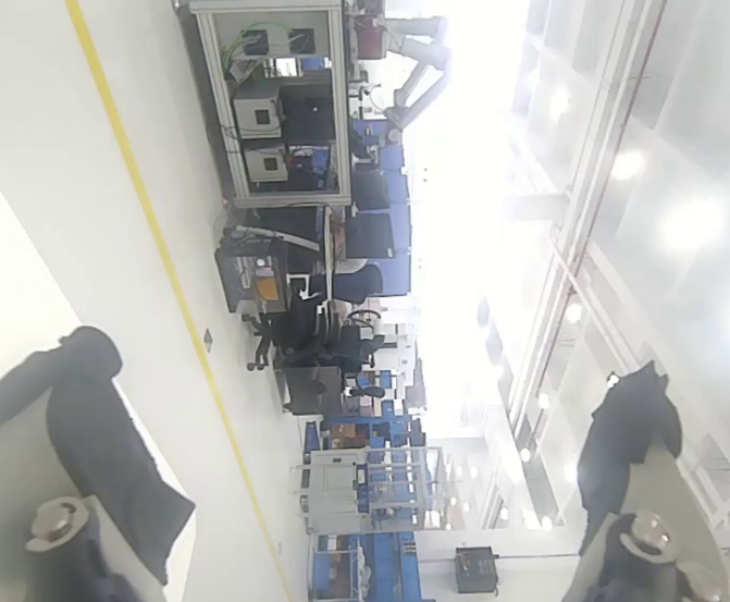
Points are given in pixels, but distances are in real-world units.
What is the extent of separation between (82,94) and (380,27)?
2.084 m

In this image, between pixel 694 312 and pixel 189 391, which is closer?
pixel 189 391

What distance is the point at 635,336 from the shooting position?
615.6 centimetres

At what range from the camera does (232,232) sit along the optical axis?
11.145ft

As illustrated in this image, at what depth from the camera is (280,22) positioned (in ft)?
9.995

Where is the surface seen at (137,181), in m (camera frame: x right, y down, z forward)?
(-0.999, -0.498, 2.245)

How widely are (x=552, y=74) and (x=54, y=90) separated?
592.3 centimetres

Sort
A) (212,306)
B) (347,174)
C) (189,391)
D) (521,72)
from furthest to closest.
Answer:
(521,72)
(347,174)
(212,306)
(189,391)

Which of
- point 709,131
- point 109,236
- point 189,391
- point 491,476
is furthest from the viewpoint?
point 491,476

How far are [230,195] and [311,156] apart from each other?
2.126 feet

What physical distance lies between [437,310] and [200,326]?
4344 mm

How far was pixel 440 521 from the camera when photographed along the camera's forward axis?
279.12 inches

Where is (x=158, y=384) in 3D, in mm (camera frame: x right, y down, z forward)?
(-966, 413, 2250)

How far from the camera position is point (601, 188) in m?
6.400

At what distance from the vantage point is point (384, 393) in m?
5.481

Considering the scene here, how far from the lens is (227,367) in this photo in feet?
10.775

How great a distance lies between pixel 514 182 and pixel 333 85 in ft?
13.123

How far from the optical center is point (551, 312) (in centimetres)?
725.3

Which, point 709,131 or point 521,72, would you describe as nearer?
point 709,131

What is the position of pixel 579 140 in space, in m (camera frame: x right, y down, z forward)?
(2.726, -1.946, 6.442)

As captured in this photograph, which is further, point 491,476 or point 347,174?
point 491,476

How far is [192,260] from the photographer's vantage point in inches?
110.24

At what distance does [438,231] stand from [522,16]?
7.989 feet
